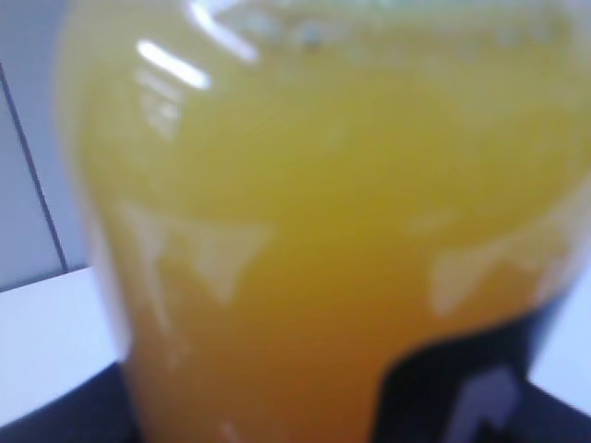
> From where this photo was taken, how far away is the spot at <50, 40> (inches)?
10.3
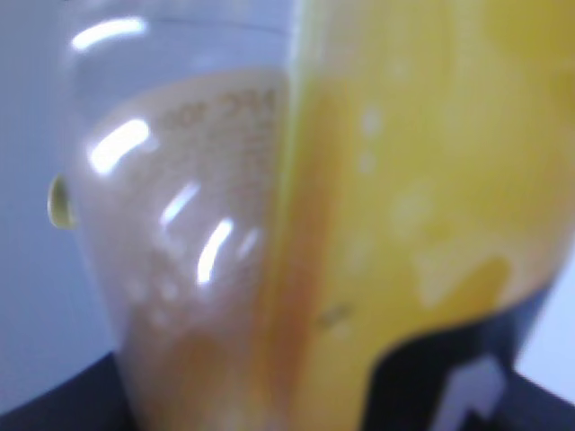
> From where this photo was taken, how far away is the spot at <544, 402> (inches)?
2.7
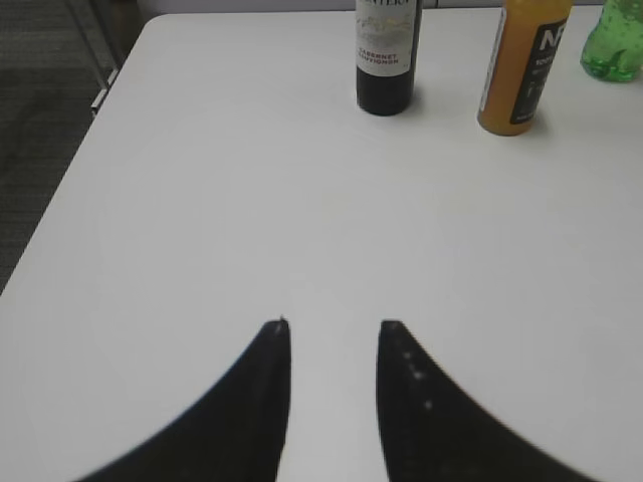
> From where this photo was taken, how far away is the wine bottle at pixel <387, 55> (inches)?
19.0
